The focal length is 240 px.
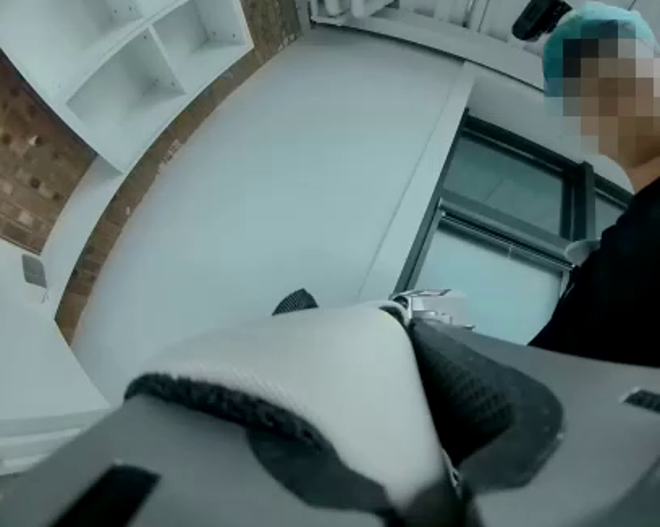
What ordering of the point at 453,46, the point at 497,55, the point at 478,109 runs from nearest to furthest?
1. the point at 497,55
2. the point at 453,46
3. the point at 478,109

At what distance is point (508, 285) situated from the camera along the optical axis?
1.00 m

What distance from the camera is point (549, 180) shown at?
44.42 inches

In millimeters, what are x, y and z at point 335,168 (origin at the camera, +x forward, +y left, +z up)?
(896, -11, 358)

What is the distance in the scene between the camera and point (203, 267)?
892 mm

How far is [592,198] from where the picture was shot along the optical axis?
87.7 cm

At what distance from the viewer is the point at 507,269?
101.5 centimetres

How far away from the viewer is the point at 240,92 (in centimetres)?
109.4

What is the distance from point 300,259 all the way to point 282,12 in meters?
1.38

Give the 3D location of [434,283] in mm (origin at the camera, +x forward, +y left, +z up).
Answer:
(1075, -473, -108)

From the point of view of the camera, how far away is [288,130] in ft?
3.21

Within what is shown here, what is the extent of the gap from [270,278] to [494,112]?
149.2 cm

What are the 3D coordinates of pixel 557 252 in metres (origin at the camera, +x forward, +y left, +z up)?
(0.871, -1.085, -0.006)

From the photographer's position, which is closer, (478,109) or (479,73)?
(479,73)

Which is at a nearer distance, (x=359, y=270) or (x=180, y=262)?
(x=359, y=270)

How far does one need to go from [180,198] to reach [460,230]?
4.193ft

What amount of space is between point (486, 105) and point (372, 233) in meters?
1.12

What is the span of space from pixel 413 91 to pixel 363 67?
328 millimetres

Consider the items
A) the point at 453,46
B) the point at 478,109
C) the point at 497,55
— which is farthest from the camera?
the point at 478,109

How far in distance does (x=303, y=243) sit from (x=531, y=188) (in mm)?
1424

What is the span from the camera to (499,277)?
1.02 metres

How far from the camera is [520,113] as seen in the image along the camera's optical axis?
37.16 inches
